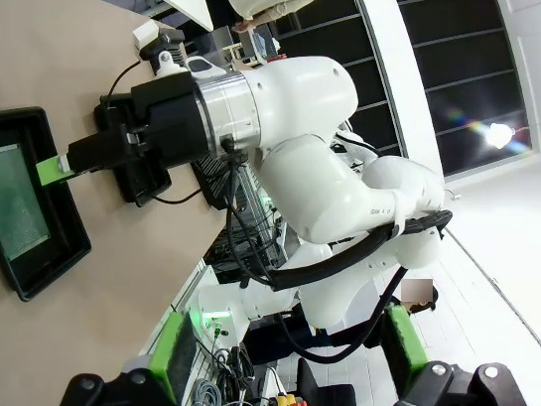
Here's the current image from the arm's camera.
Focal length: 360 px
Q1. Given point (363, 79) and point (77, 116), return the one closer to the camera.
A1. point (77, 116)

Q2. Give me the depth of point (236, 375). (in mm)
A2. 993

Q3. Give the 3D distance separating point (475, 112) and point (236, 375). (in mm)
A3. 5131

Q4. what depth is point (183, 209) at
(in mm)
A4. 766

